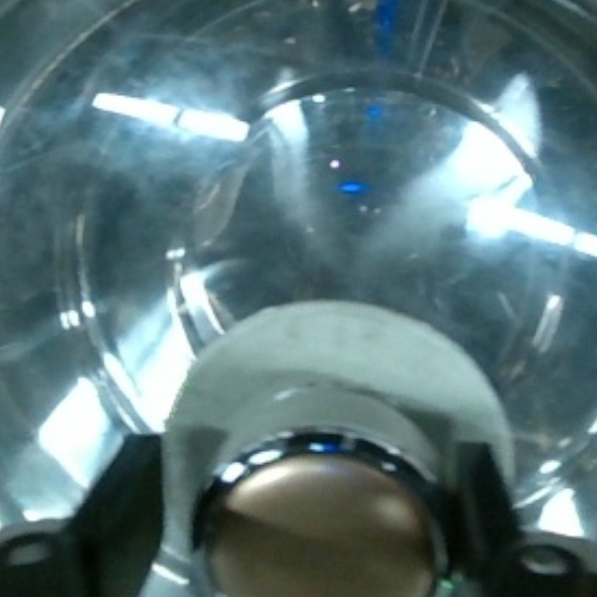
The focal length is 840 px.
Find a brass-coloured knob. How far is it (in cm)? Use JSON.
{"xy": [315, 543], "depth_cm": 13.5}
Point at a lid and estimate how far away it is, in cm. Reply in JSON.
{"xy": [352, 161], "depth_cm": 20.8}
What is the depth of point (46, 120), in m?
0.194
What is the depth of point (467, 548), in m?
0.131
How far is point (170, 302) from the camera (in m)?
0.214
